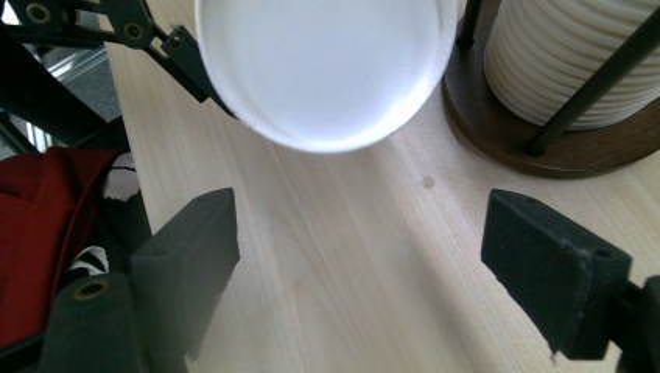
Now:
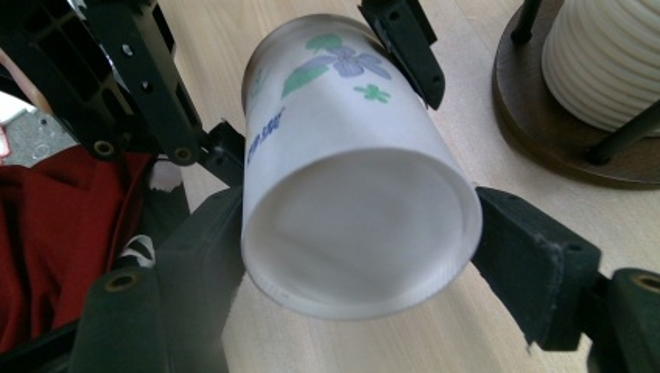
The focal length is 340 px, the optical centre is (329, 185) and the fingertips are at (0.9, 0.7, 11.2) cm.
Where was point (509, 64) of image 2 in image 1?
[456, 67]
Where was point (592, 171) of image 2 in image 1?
[529, 162]
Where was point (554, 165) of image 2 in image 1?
[498, 158]
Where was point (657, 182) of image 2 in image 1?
[583, 170]
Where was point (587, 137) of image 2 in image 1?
[524, 132]
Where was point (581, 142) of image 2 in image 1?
[519, 136]
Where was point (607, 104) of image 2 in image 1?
[539, 100]
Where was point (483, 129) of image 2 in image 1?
[434, 127]
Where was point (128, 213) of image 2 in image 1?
[79, 224]
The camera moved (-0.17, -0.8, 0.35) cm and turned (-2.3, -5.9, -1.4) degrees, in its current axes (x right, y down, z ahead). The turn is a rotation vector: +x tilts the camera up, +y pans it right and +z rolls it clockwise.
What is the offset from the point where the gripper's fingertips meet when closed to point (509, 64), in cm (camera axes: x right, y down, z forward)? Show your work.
Same point in image 1: (456, 67)
Lens distortion: small
With the camera's turn undone = (456, 67) rotated by (2.3, 5.9, 1.4) degrees = (503, 49)
Shift in y = 49 - 64 = -15 px
Pixels from centre = 49 - 185 = -136 px
Depth = (focal length × move down - pixels from centre × move ahead) / shift = (340 × (-0.8) - (-136) × 0.35) / (-15) = (-272 - (-47.6)) / (-15) = -224.4 / (-15) = 15.0 cm
Right of the camera = (x - centre x) × depth / focal length = (509 - 329) × 15.0 / 340 = 7.9 cm
Down from the camera = (y - centre y) × depth / focal length = (64 - 185) × 15.0 / 340 = -5.3 cm
Offset = (right, down, depth) - fingertips = (7.9, -5.3, 15.0) - (0.9, 0.7, 11.2) = (7.0, -6.0, 3.8) cm
Would the fingertips close on that exact spot? no
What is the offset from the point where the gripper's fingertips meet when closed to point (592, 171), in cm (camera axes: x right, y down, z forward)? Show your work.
Same point in image 1: (529, 162)
Lens distortion: small
With the camera's turn undone = (529, 162) rotated by (2.3, 5.9, 1.4) degrees = (581, 152)
Shift in y = 152 - 171 = -19 px
Pixels from centre = 152 - 185 = -33 px
Depth = (focal length × move down - pixels from centre × move ahead) / shift = (340 × (-0.8) - (-33) × 0.35) / (-19) = (-272 - (-11.55)) / (-19) = -260.45 / (-19) = 13.7 cm
Right of the camera = (x - centre x) × depth / focal length = (592 - 329) × 13.7 / 340 = 10.6 cm
Down from the camera = (y - centre y) × depth / focal length = (171 - 185) × 13.7 / 340 = -0.6 cm
Offset = (right, down, depth) - fingertips = (10.6, -0.6, 13.7) - (0.9, 0.7, 11.2) = (9.7, -1.3, 2.5) cm
Would the fingertips close on that exact spot? no
